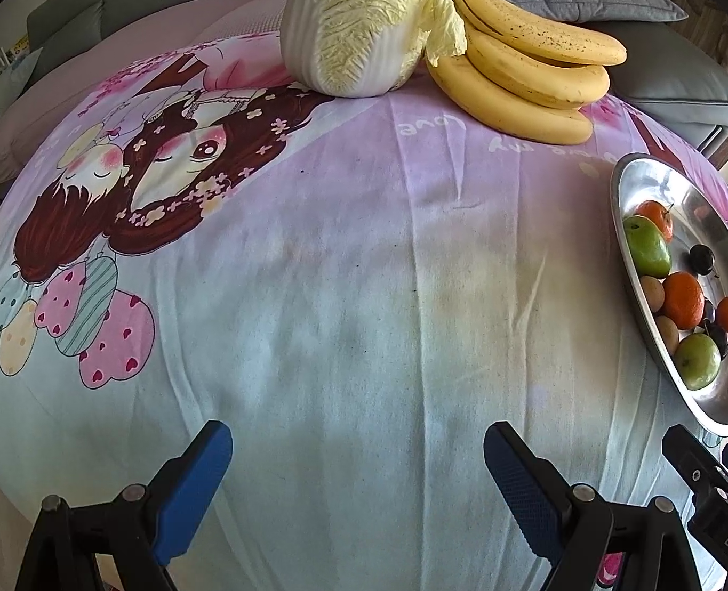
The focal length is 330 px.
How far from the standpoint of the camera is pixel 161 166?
20.5 centimetres

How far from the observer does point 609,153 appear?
0.22 m

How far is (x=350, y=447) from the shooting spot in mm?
129

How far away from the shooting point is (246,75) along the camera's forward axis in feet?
0.85

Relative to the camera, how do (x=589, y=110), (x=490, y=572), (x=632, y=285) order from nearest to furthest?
(x=490, y=572) → (x=632, y=285) → (x=589, y=110)

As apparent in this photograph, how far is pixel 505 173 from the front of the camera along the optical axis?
197mm

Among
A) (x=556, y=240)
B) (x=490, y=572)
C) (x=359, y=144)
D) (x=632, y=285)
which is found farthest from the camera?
(x=359, y=144)

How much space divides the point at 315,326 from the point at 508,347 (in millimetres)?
94

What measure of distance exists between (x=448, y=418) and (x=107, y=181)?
12.04 inches

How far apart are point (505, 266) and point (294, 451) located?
143 mm

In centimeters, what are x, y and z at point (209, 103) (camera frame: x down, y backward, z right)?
(-17.4, -23.0, -13.2)

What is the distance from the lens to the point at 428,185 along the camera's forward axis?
0.616 ft

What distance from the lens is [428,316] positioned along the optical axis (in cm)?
15.5

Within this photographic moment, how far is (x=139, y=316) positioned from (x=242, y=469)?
104 millimetres

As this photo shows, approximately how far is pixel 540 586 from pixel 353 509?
0.11 metres

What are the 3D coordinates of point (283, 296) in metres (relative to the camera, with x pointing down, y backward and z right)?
(0.000, -0.159, -0.040)

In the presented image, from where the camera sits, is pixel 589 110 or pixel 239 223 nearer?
pixel 239 223

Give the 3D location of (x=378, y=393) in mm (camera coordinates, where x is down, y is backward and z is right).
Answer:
(43, -140, 7)

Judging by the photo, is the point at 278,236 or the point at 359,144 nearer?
the point at 278,236

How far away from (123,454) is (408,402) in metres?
0.15

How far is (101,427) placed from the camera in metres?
0.13

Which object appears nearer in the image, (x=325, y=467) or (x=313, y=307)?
(x=325, y=467)

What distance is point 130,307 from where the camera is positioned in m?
0.16
